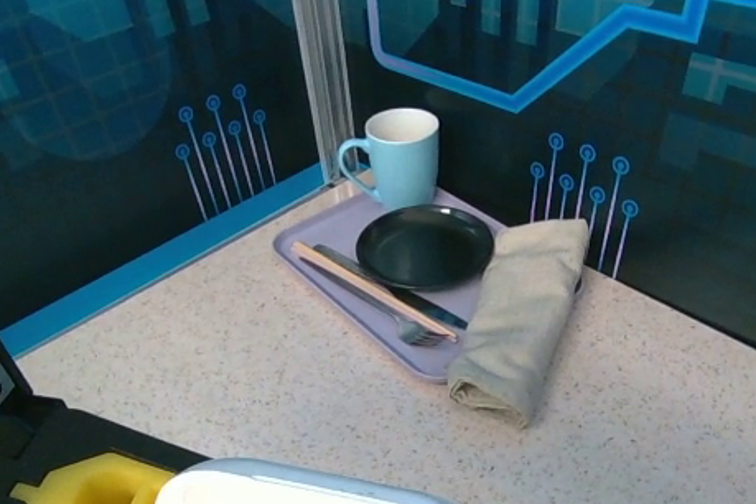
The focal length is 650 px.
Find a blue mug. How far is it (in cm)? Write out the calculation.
Pixel: (401, 142)
Opposite edges: (388, 111), (388, 208)
Apparent span = 208 - 111 = 97 px
Real span ~ 11.1 cm
Distance = focal length * real span / apparent span = 650 * 11.1 / 97 = 74.4 cm
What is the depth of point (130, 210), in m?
0.748
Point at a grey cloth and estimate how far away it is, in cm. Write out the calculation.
Pixel: (532, 274)
Opposite edges: (479, 298), (563, 327)
Apparent span = sqrt((563 - 479)**2 + (327 - 298)**2) = 89 px
Real span ~ 8.9 cm
Distance = focal length * real span / apparent span = 650 * 8.9 / 89 = 65.0 cm
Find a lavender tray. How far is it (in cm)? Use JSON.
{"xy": [338, 224], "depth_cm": 77.2}
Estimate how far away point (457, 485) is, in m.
0.517
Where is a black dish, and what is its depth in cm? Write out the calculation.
Pixel: (425, 247)
Opposite edges: (356, 247), (493, 247)
Apparent span = 493 - 356 = 137 px
Real span ~ 14.9 cm
Distance = focal length * real span / apparent span = 650 * 14.9 / 137 = 70.7 cm
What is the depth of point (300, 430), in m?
0.565
